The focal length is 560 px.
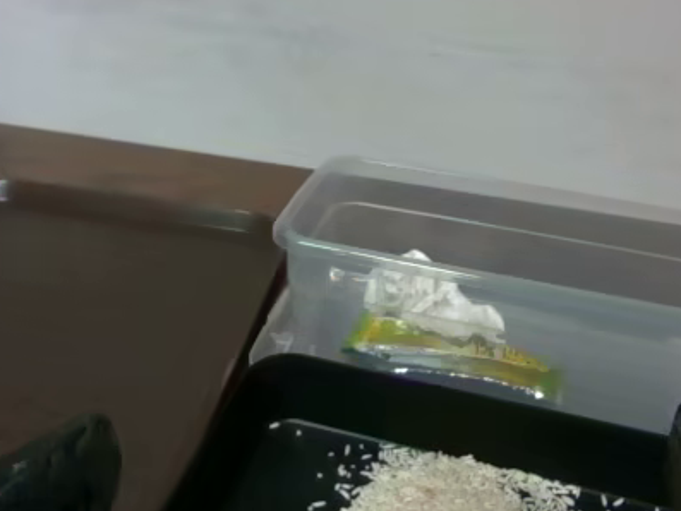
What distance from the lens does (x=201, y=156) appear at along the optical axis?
63.1 centimetres

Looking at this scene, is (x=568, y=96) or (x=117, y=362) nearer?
(x=117, y=362)

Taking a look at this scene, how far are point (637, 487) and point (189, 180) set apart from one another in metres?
0.472

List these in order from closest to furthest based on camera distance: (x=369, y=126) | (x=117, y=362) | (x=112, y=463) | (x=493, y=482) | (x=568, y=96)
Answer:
(x=112, y=463) → (x=493, y=482) → (x=117, y=362) → (x=568, y=96) → (x=369, y=126)

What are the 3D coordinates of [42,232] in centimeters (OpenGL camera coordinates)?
(-24.2, 1.9, -47.0)

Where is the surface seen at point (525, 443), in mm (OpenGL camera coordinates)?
(97, -98, -282)

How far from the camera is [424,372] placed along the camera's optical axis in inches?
12.95

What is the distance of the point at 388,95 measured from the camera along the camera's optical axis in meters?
0.565

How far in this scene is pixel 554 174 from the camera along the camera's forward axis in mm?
567

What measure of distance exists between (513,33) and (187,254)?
35.8cm

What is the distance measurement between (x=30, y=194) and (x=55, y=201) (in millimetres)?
24

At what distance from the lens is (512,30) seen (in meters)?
0.510

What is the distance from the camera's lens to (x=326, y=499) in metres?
0.273

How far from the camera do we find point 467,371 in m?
0.329

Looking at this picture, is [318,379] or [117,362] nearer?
[318,379]

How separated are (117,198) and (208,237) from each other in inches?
3.75

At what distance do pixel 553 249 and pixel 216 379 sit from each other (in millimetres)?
234

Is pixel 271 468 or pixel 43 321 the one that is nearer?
pixel 271 468

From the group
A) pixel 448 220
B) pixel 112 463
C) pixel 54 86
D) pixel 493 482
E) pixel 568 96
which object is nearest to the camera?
pixel 112 463

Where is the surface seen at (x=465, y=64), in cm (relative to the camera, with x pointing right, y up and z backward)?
(12.3, 18.7, -53.4)

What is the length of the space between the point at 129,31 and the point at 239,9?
12.4cm

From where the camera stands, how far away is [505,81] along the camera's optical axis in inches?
21.01

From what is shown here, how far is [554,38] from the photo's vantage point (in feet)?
1.658
